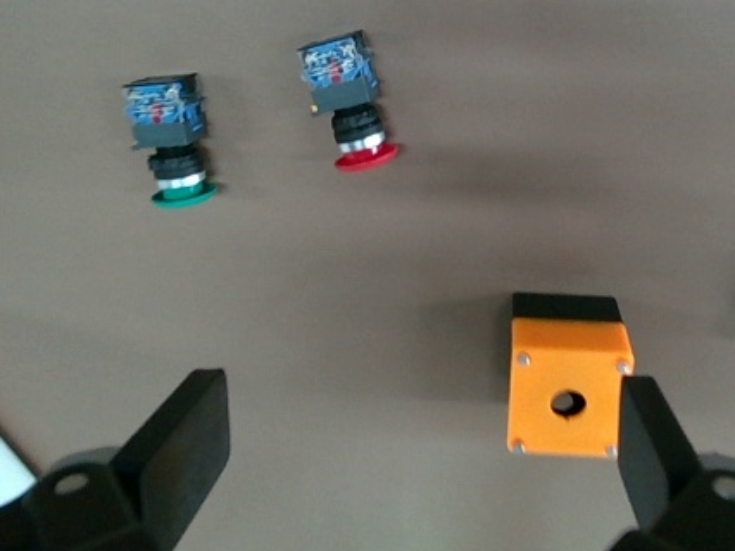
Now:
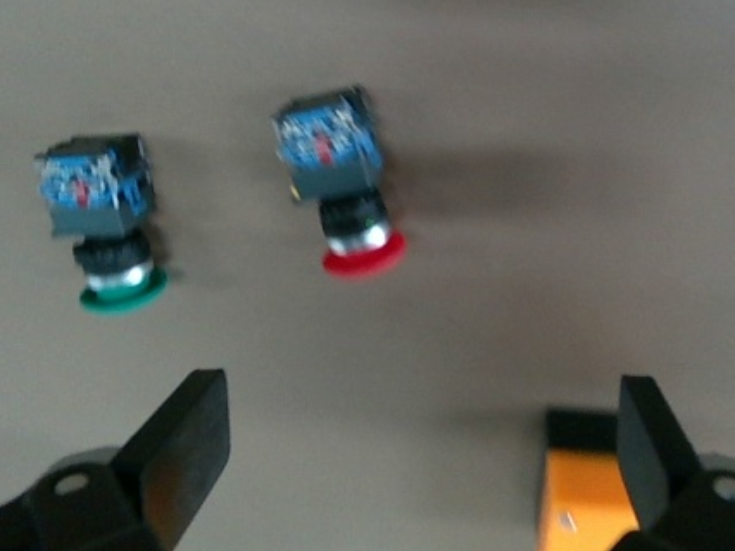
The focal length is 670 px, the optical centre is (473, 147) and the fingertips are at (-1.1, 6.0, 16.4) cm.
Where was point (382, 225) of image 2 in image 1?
[379, 134]
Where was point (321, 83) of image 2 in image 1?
[334, 30]
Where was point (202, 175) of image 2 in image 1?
[243, 104]
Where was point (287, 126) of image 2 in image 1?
[308, 56]
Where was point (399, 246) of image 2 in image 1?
[392, 149]
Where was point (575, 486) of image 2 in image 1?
[532, 335]
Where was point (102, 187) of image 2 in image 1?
[172, 107]
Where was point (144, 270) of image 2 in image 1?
[199, 177]
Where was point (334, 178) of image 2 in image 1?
[342, 93]
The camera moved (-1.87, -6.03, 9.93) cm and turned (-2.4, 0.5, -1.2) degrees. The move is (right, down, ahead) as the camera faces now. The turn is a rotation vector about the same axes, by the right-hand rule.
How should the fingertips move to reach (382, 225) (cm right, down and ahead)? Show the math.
Same point in image 1: (379, 134)
Lens distortion: small
Without the rotation = (379, 134) rotated by (2.4, -0.5, 1.2) degrees = (373, 104)
Disparity in y = 104 - 225 = -121 px
Pixels from centre = 104 - 147 = -43 px
Depth = (focal length * move down - pixels from centre * move ahead) / disparity = (670 * (-6.03) - (-43) * 9.93) / (-121) = (-4040.1 - (-426.99)) / (-121) = -3613.11 / (-121) = 29.9 cm
Right of the camera = (x - centre x) * depth / focal length = (382 - 473) * 29.9 / 670 = -4.1 cm
Down from the camera = (y - centre y) * depth / focal length = (225 - 147) * 29.9 / 670 = 3.5 cm
From the fingertips = (right, down, depth) - fingertips = (-4.1, 3.5, 29.9) - (-1.1, 6.0, 16.4) = (-3.0, -2.5, 13.5) cm
Between the fingers? no
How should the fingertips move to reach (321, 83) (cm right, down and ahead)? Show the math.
Same point in image 1: (334, 30)
Lens distortion: small
Without the rotation = (334, 30) rotated by (2.4, -0.5, 1.2) degrees = (330, -2)
Disparity in y = -2 - 83 = -85 px
Pixels from centre = -2 - 147 = -149 px
Depth = (focal length * move down - pixels from centre * move ahead) / disparity = (670 * (-6.03) - (-149) * 9.93) / (-85) = (-4040.1 - (-1479.57)) / (-85) = -2560.53 / (-85) = 30.1 cm
Right of the camera = (x - centre x) * depth / focal length = (321 - 473) * 30.1 / 670 = -6.8 cm
Down from the camera = (y - centre y) * depth / focal length = (83 - 147) * 30.1 / 670 = -2.9 cm
From the fingertips = (right, down, depth) - fingertips = (-6.8, -2.9, 30.1) - (-1.1, 6.0, 16.4) = (-5.7, -8.9, 13.7) cm
Between the fingers? no
